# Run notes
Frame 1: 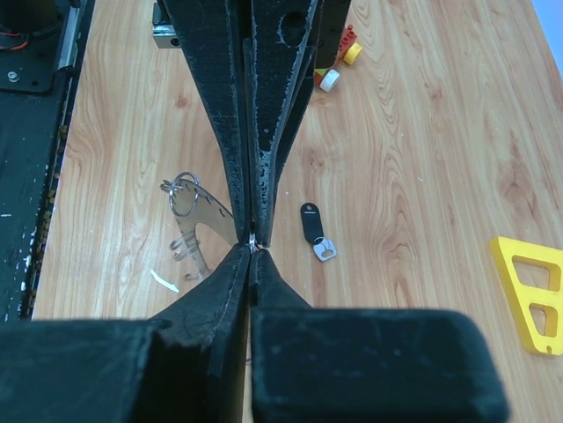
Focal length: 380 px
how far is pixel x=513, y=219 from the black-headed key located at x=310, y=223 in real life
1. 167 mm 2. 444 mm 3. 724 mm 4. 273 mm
4
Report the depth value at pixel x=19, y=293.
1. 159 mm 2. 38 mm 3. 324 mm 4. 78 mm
3
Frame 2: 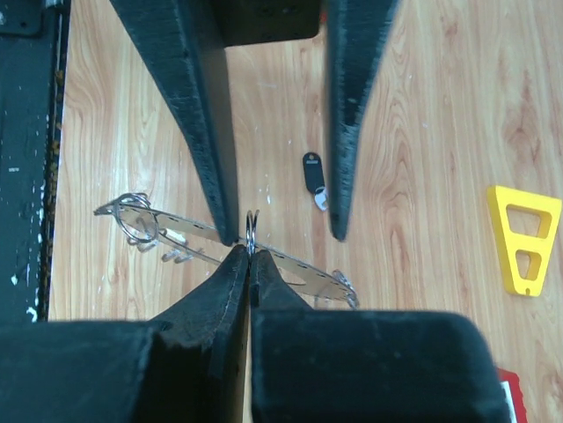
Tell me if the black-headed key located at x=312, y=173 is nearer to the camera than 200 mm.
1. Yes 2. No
2
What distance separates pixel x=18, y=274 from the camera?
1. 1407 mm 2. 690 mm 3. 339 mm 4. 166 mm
3
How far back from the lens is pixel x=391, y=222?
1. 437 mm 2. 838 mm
1
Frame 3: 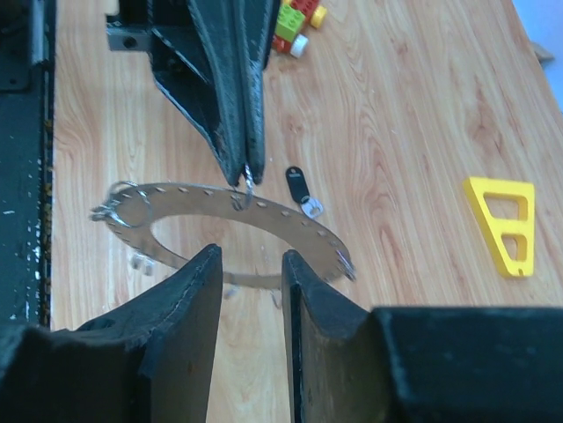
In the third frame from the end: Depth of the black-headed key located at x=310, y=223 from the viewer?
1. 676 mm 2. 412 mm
2
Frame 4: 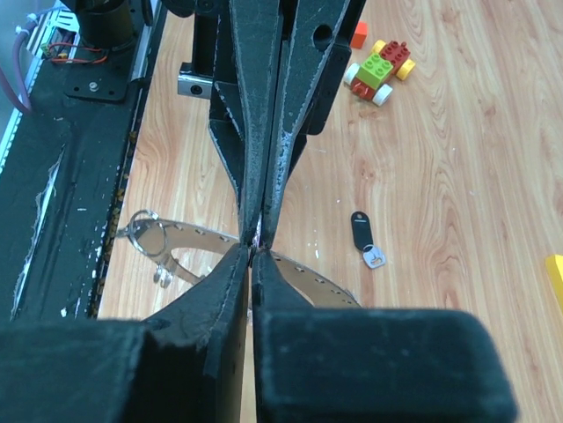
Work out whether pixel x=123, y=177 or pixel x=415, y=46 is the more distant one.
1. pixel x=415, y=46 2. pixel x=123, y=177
1
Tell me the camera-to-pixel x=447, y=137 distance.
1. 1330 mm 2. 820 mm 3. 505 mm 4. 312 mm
3
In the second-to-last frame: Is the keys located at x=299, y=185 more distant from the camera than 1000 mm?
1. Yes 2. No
2
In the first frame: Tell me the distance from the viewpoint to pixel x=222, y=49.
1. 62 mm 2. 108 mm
2
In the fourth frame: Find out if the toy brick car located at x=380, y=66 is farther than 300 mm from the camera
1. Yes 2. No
1
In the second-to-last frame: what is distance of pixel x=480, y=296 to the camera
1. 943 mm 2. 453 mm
2
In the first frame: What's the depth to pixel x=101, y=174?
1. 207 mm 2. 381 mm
2
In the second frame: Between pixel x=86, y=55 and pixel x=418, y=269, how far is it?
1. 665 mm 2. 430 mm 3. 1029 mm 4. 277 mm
2
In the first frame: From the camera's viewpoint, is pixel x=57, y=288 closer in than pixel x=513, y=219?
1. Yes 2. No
1
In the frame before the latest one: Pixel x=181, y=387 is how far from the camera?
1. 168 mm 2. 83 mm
2
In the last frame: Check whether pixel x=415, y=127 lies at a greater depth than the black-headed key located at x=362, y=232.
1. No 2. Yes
2
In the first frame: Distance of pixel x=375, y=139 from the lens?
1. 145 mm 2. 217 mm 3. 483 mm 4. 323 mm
3
